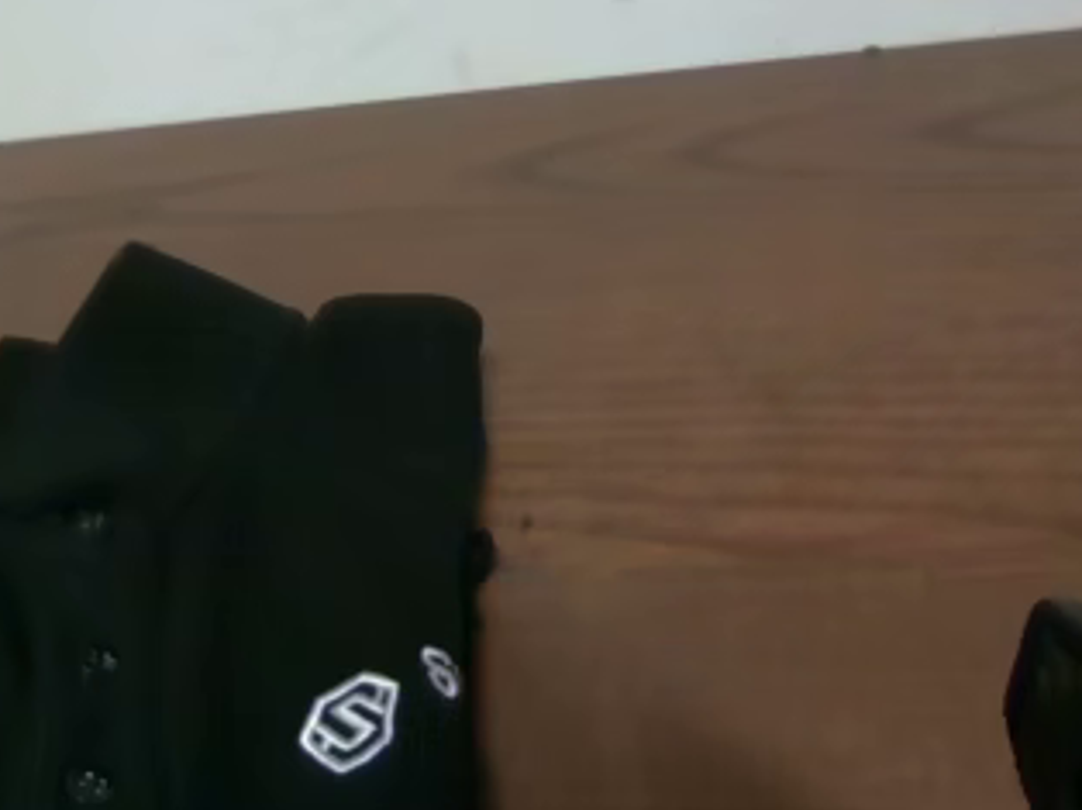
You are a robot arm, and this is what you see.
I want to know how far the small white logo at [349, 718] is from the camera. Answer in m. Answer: around 0.243 m
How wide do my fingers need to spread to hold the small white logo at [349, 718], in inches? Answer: around 0.8 in
